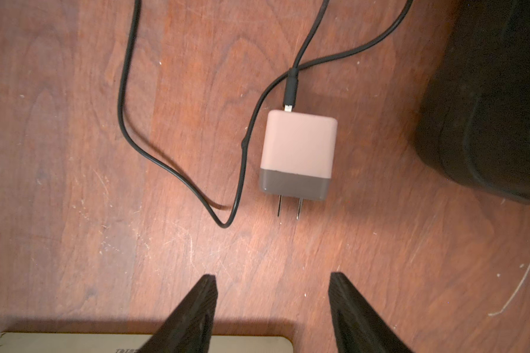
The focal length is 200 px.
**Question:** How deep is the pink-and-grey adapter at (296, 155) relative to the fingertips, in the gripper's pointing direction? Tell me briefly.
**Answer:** The pink-and-grey adapter at (296, 155) is 1.7 inches ahead.

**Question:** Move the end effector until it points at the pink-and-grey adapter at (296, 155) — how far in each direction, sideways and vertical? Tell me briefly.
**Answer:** Move 0.5 inches right and 1.8 inches up.

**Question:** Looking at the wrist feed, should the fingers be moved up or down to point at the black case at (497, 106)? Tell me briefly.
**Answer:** Up from the camera's view.

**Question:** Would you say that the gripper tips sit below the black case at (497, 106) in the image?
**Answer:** Yes.

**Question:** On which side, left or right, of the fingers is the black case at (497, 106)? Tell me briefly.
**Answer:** Looks like right.

